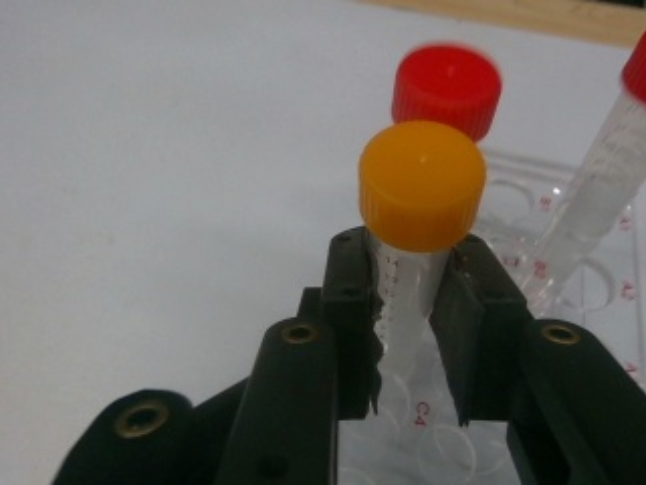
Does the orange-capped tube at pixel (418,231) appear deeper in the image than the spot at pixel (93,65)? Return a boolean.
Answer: False
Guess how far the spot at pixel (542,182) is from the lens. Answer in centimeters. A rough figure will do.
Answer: ~23 centimeters
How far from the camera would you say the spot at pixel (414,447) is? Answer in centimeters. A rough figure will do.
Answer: ~15 centimeters
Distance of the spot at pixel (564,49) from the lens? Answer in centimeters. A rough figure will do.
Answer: ~29 centimeters
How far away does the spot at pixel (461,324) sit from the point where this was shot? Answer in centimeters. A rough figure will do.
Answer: ~8 centimeters
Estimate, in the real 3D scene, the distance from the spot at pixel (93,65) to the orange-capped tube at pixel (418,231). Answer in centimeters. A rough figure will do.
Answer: ~32 centimeters
